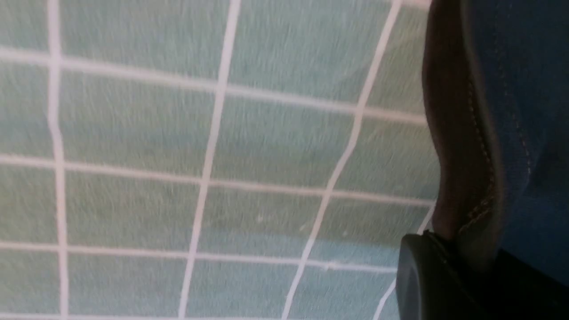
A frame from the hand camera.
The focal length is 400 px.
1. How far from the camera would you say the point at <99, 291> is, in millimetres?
Maybe 166 mm.
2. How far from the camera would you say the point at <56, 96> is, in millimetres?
Maybe 121 mm.
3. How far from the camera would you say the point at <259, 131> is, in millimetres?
Maybe 137 mm.
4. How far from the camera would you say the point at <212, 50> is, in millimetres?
Maybe 121 mm.
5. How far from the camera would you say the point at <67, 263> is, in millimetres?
Maybe 156 mm.
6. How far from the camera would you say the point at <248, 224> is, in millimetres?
Maybe 159 mm.
